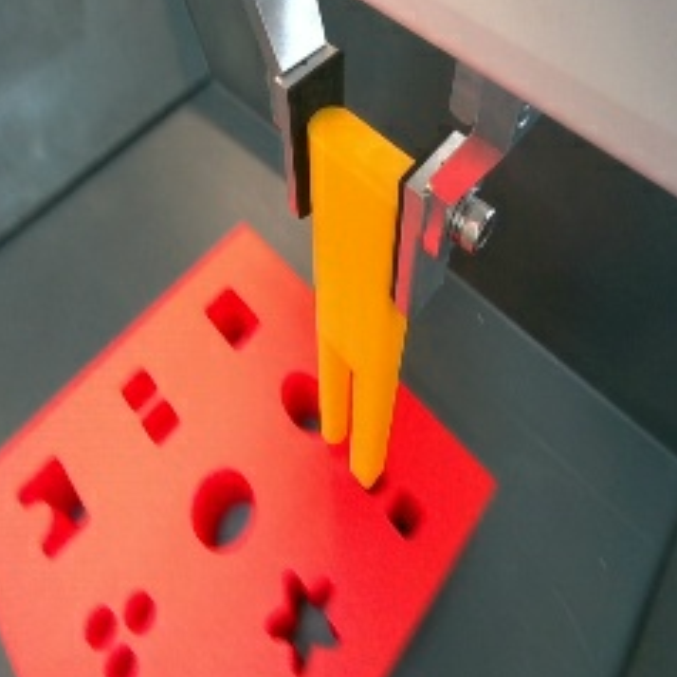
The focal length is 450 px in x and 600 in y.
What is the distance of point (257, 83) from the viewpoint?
0.45m

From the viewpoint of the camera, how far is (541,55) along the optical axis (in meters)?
0.07

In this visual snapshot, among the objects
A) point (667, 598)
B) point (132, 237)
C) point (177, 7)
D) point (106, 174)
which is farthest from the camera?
point (177, 7)

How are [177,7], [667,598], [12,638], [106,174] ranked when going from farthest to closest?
1. [177,7]
2. [106,174]
3. [667,598]
4. [12,638]

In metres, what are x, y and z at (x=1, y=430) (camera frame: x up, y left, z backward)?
(-0.052, 0.255, -0.333)

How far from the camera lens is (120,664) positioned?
23.2 cm

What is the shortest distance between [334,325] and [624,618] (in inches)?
9.60

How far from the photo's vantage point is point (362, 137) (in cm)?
12.9

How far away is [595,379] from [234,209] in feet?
1.08

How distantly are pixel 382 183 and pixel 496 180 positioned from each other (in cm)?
23.1

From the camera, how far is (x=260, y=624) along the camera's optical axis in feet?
0.76

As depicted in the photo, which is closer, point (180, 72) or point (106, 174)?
point (106, 174)

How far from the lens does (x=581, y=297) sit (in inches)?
12.38

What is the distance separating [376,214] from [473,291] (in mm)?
273

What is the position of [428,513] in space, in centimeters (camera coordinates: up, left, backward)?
(-7.5, -5.1, -25.5)

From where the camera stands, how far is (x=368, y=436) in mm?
208

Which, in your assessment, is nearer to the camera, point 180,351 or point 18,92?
point 180,351

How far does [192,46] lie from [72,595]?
1.418 ft

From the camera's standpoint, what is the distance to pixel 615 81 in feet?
0.20

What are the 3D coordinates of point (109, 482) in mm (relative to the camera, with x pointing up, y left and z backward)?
(-65, 137, -265)

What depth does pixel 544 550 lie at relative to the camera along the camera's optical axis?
29.2 centimetres

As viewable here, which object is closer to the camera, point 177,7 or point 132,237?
point 132,237

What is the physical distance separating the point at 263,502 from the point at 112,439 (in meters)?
0.10
